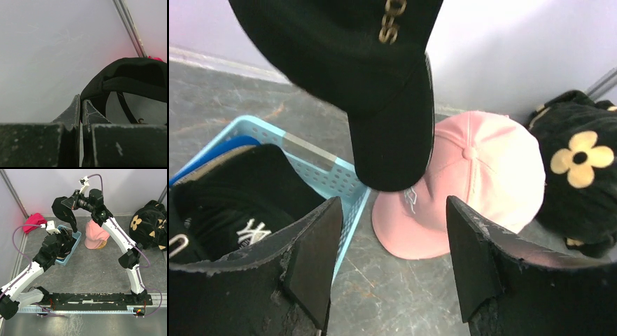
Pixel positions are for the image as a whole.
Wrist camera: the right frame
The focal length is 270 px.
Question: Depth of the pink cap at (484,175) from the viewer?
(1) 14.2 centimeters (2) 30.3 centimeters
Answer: (2) 30.3 centimeters

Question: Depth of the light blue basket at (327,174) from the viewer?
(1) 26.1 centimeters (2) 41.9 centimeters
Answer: (2) 41.9 centimeters

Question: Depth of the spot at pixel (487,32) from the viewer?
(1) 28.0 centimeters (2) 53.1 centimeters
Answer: (2) 53.1 centimeters

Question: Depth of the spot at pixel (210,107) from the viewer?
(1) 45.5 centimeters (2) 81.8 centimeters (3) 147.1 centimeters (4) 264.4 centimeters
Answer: (1) 45.5 centimeters

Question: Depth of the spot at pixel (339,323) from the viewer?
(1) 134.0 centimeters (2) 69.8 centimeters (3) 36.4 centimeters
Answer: (3) 36.4 centimeters

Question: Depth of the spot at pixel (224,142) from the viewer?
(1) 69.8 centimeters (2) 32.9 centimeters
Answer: (2) 32.9 centimeters

